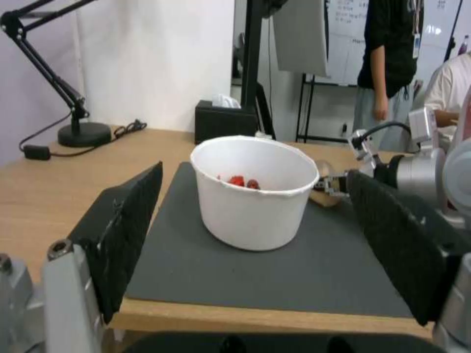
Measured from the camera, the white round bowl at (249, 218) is 370 mm away.
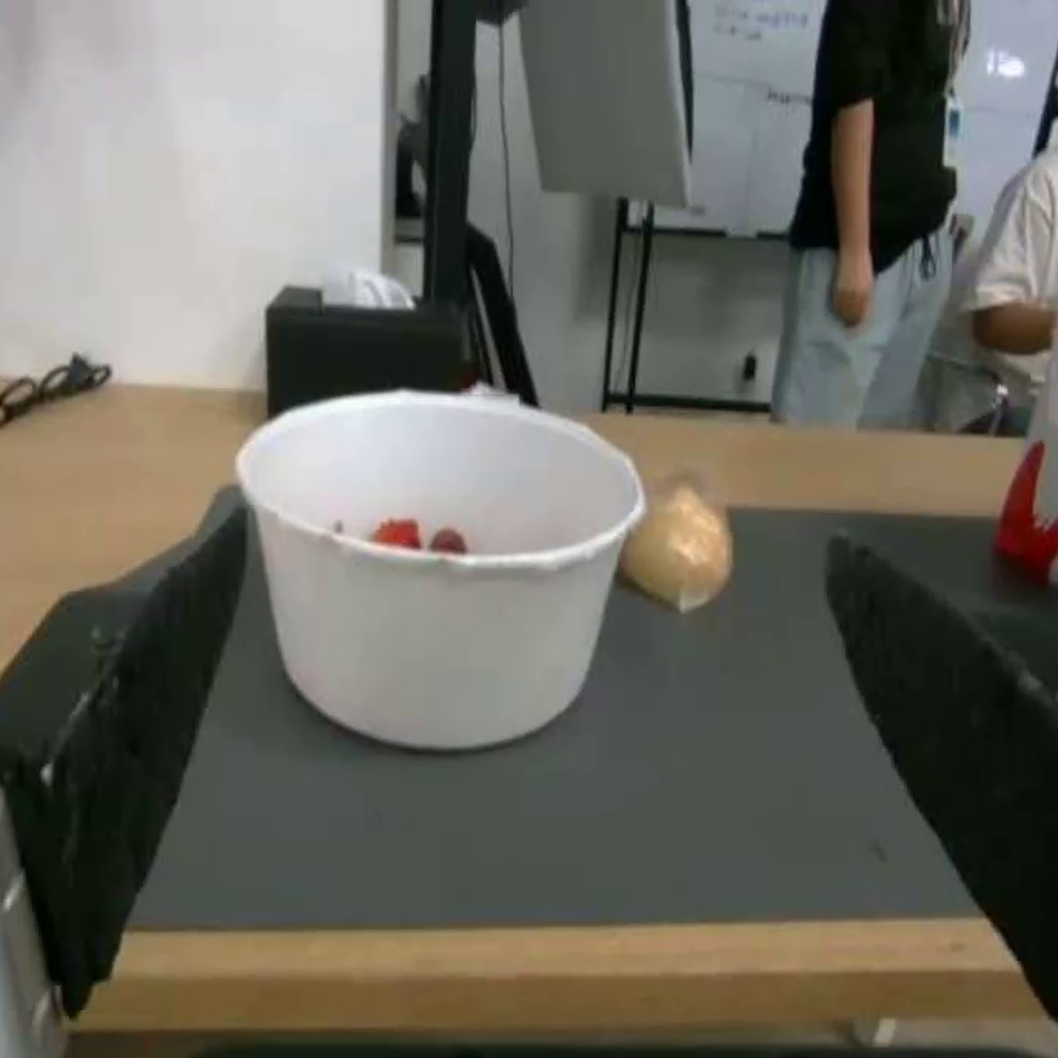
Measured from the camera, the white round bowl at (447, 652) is 366 mm away.
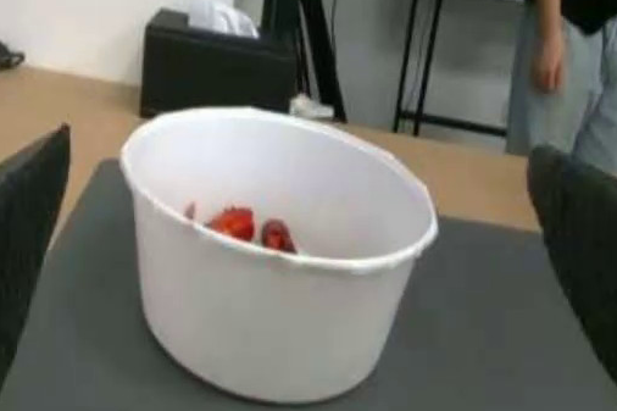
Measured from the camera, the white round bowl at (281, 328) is 371 mm away.
